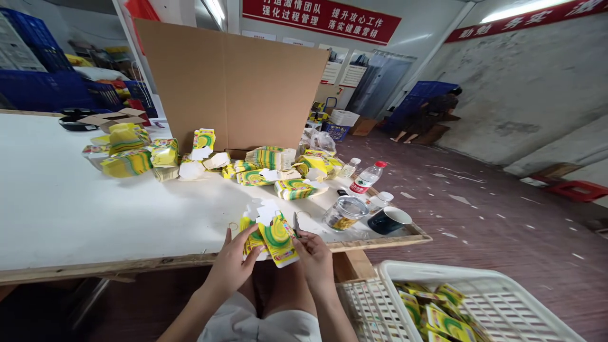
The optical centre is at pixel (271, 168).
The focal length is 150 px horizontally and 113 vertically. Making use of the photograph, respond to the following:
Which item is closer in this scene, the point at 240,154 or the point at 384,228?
the point at 384,228

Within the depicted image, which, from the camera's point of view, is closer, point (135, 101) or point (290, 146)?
point (290, 146)

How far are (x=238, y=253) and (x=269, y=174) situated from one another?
0.350 metres

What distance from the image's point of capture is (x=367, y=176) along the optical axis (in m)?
0.577

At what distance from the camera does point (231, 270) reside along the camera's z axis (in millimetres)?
243

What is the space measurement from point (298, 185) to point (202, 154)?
1.300ft

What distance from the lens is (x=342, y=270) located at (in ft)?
1.455

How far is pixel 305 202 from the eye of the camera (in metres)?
0.586

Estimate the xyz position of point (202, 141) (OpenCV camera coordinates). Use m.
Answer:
(-0.275, -0.145, 0.589)

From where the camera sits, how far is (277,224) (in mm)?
362

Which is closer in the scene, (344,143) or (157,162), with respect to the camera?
(157,162)

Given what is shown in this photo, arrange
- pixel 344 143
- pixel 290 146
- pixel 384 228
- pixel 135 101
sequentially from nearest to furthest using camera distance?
pixel 384 228 < pixel 290 146 < pixel 135 101 < pixel 344 143

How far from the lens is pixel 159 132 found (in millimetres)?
1009

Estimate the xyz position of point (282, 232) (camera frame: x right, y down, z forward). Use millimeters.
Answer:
(26, 199, 347)

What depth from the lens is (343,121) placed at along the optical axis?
2.737 m

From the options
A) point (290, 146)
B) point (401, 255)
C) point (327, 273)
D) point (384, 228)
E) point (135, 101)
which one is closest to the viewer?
point (327, 273)

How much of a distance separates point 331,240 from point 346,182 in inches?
15.86

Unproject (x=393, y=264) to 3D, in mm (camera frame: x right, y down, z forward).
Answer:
(359, 375, 434)

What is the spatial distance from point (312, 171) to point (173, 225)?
0.537 m

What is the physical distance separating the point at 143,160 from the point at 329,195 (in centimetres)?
80.3

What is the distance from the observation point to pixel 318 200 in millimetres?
604

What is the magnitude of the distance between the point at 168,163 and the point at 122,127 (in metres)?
0.340

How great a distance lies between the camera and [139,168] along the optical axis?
0.610m
